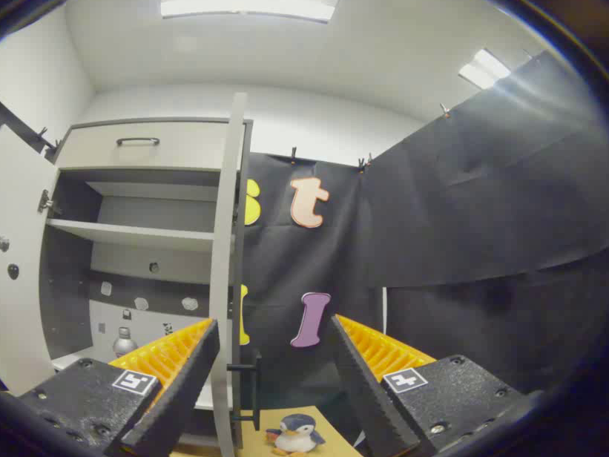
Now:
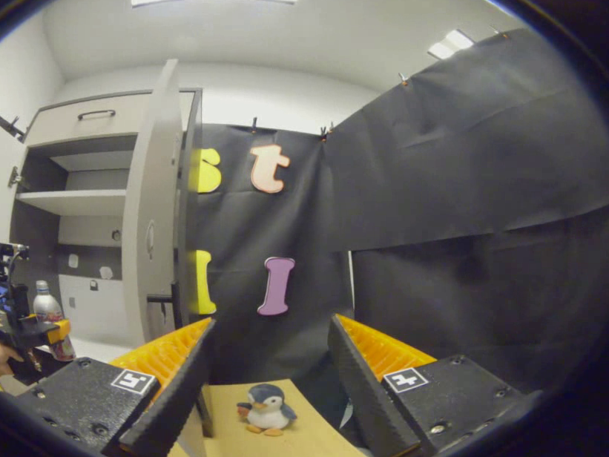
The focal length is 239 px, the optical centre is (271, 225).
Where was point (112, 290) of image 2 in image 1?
[147, 320]
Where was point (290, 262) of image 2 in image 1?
[326, 298]
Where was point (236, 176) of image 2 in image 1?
[276, 209]
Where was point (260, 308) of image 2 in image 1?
[293, 341]
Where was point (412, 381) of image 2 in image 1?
on the gripper
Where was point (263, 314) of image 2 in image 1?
[296, 346]
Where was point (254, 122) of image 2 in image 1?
[294, 152]
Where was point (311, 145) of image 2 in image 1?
[349, 178]
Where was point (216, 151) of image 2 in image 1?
[255, 182]
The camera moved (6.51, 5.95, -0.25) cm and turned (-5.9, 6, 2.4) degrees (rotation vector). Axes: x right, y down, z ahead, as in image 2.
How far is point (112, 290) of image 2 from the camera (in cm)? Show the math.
Match in image 1: (147, 320)
Lens distortion: too large to triangulate
Estimated depth ≈ 64.3 cm
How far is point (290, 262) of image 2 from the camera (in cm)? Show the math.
Match in image 1: (326, 298)
Lens distortion: too large to triangulate
Estimated depth ≈ 103.9 cm
